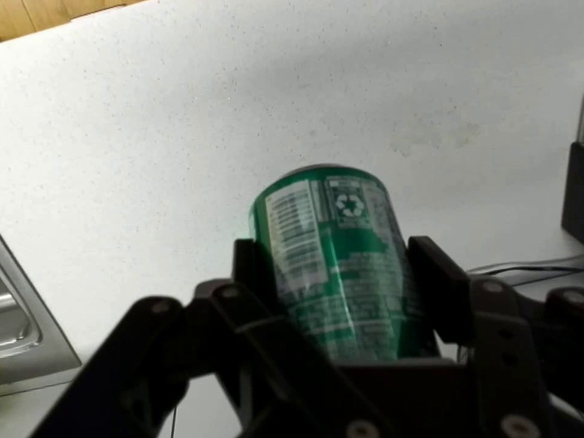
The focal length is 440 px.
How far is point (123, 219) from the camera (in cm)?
73.3
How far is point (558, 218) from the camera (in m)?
0.763
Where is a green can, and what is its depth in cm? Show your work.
Pixel: (323, 225)
Edges: (277, 292), (405, 250)
Apparent size = sqrt((405 - 277)^2 + (292 - 250)^2) = 135 px
Physical size: about 4.5 cm
Depth = focal length * physical size / apparent size = 440 * 4.5 / 135 = 14.7 cm
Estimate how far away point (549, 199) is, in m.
0.744
